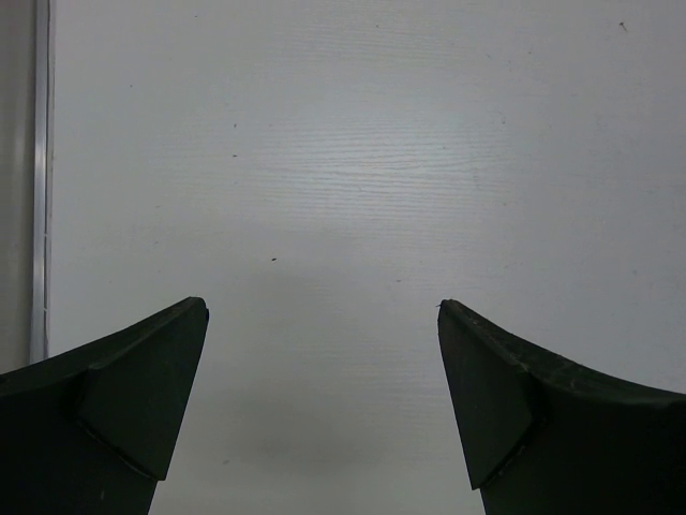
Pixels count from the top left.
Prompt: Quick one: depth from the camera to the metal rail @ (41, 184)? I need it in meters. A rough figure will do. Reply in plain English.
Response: The camera sees the metal rail @ (41, 184) at a depth of 0.37 m.

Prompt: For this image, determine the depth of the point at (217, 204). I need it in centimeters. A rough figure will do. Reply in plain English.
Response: The estimated depth of the point at (217, 204) from the camera is 36 cm.

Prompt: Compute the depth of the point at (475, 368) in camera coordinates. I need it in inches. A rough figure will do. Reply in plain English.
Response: In this image, the depth of the point at (475, 368) is roughly 4 in.

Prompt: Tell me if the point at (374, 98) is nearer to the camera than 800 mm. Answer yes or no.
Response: Yes

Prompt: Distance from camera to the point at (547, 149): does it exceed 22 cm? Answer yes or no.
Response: Yes

